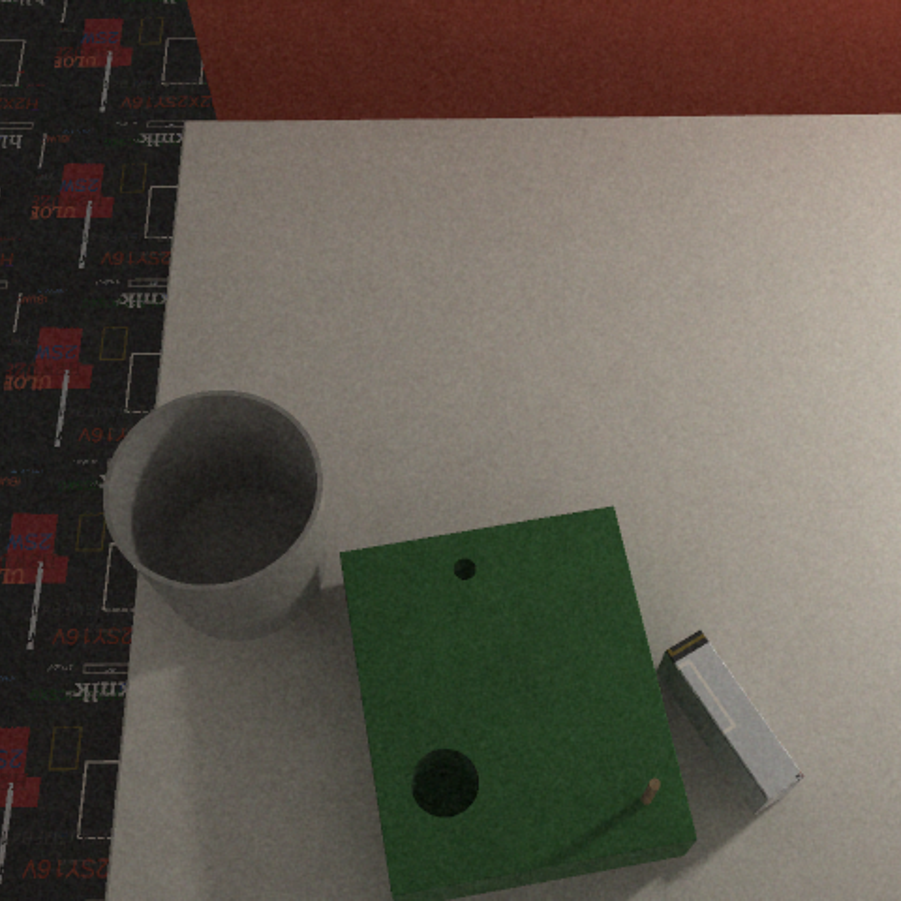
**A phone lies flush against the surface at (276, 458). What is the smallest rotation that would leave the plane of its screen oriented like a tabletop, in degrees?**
86

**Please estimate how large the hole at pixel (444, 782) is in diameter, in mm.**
33

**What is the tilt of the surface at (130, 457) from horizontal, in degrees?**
85

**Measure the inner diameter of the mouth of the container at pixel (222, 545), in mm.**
102

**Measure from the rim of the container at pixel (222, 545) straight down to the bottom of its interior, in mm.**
97

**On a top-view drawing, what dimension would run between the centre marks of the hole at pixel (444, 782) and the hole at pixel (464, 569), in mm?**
110

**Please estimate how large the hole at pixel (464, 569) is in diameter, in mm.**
12

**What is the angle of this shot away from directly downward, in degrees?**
26

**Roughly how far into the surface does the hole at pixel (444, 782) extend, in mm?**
33

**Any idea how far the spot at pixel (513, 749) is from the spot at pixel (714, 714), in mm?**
102

